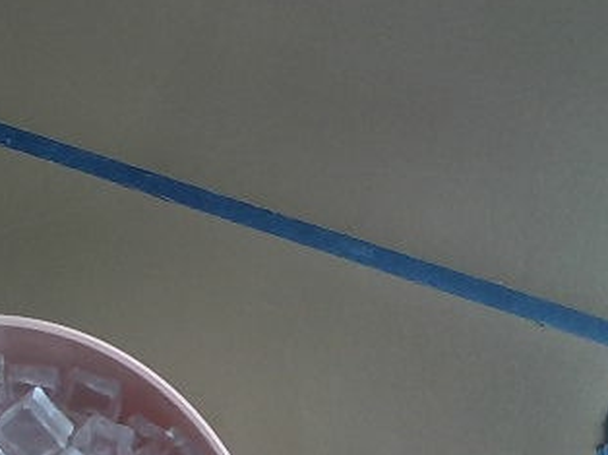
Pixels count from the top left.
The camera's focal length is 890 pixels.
Operator: I'm curious how wide the ice near (33,428) is.
Robot: 24mm
Operator: At what distance from the camera does the ice near (33,428) appear?
Robot: 329mm
